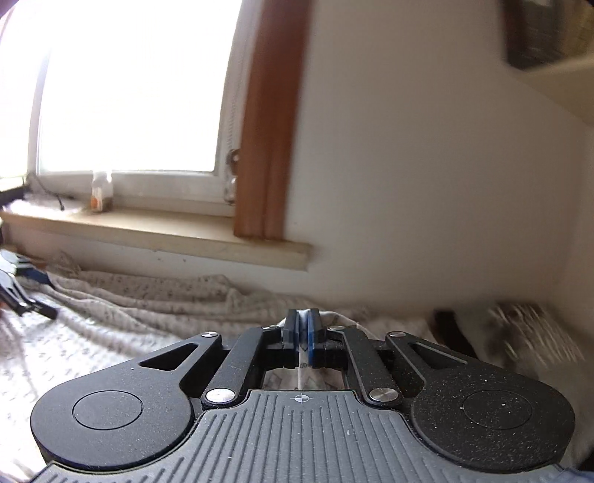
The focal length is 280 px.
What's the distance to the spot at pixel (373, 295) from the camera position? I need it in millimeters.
450
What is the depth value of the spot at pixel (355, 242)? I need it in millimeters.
425
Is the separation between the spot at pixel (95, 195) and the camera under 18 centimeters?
No.
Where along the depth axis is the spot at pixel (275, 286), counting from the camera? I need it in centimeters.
44.5
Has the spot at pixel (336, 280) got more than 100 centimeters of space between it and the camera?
No.
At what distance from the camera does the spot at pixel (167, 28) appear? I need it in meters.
0.400
